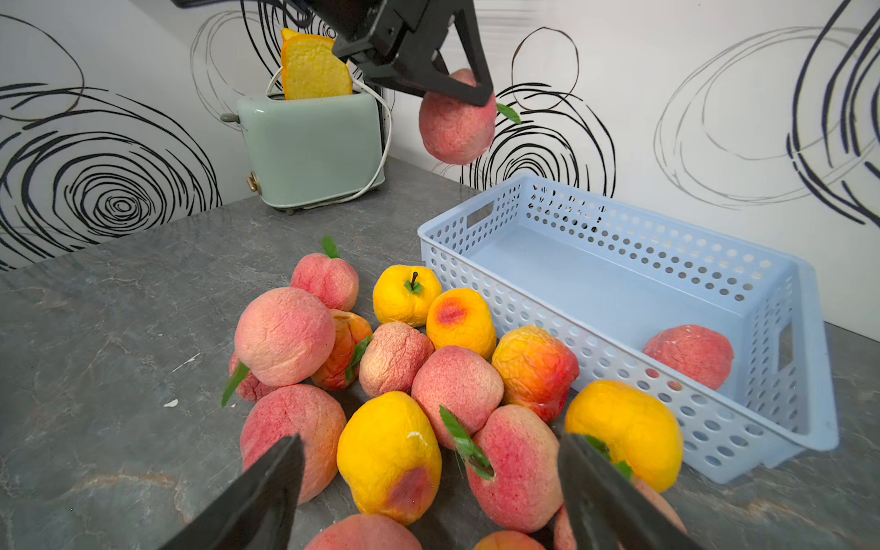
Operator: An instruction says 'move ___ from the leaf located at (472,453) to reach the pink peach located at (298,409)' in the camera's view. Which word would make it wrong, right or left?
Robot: right
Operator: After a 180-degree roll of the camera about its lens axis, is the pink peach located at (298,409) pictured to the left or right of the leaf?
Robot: right
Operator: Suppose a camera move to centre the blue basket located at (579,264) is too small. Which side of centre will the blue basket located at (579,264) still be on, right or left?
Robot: right
